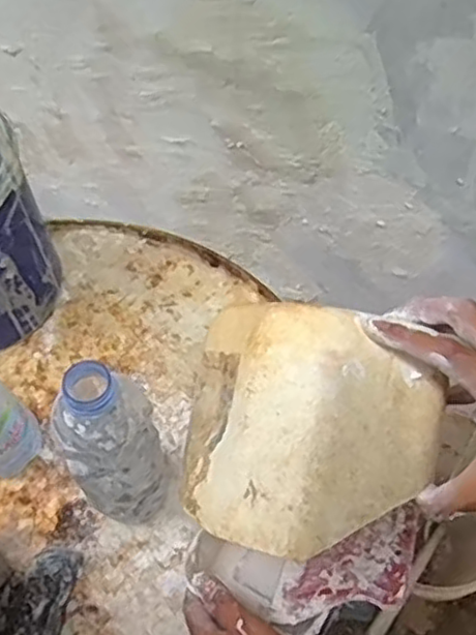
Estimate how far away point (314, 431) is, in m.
0.369
